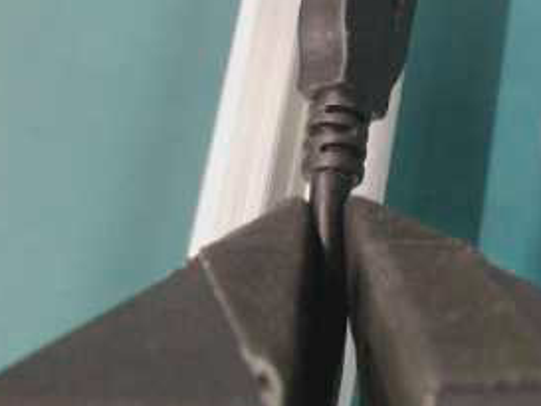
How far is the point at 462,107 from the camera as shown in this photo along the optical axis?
0.811 feet

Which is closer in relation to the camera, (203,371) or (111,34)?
(203,371)

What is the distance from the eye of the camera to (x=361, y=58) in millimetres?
161

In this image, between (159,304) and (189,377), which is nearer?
(189,377)

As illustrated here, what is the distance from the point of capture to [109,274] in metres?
0.229

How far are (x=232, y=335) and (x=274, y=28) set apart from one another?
5.48 inches

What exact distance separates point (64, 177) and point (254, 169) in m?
0.038

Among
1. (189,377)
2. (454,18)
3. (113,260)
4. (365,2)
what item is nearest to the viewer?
(189,377)

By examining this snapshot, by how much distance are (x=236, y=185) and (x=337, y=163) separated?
6.3 centimetres

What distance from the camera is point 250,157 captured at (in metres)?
0.220

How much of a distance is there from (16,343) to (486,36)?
108 mm

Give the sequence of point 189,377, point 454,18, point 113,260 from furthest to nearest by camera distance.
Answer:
point 454,18 → point 113,260 → point 189,377

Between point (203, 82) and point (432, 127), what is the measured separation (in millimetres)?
45

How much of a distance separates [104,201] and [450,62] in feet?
0.238

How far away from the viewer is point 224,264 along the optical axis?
119 millimetres

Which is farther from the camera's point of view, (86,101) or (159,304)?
(86,101)

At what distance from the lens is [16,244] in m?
0.230

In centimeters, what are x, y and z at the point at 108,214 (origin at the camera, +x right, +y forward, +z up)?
(-2.9, 23.3, -0.2)

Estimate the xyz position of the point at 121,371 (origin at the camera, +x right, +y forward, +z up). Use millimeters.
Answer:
(-10, 84, -11)

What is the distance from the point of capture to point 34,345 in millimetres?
223

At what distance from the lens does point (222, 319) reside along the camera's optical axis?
0.099 metres

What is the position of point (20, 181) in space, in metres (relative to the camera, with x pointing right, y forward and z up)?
(-0.045, 0.234, 0.004)

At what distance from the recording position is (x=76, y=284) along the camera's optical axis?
22.8 centimetres
